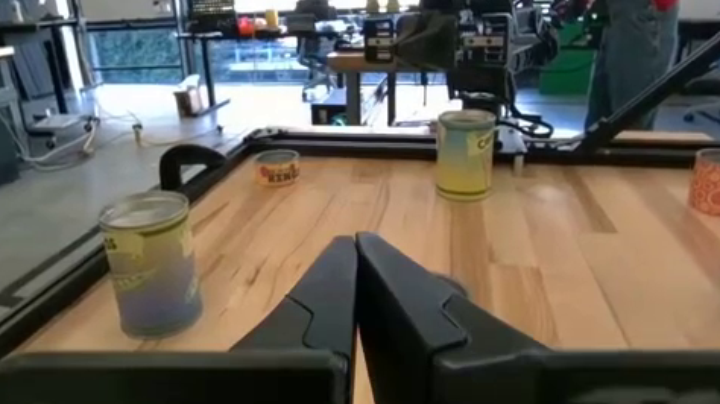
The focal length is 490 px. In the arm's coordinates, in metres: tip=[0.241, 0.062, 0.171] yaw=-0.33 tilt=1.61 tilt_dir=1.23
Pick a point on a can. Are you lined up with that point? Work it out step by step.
Can: pixel (148, 240)
Where the gripper would land if it went straight down: below the image
Error right in the image ≈ -0.131 m
Error up in the image ≈ 0.229 m
Image right, in the arm's axes = (cos(yaw), sin(yaw)) = (cos(-0.33), sin(-0.33)) = (0.946, -0.324)
Image up, in the arm's axes = (-sin(yaw), cos(yaw)) = (0.324, 0.946)
Move = error right × image right + error up × image up = -0.131 × (0.946, -0.324) + 0.229 × (0.324, 0.946) = (-0.050, 0.259) m
New position = tip + move = (0.241, 0.062) + (-0.050, 0.259) = (0.191, 0.321) m
Length of the move = √((-0.050)² + 0.259²) = 0.264 m
Lined up (within 0.02 m)? 0.264 ≥ 0.02, so no
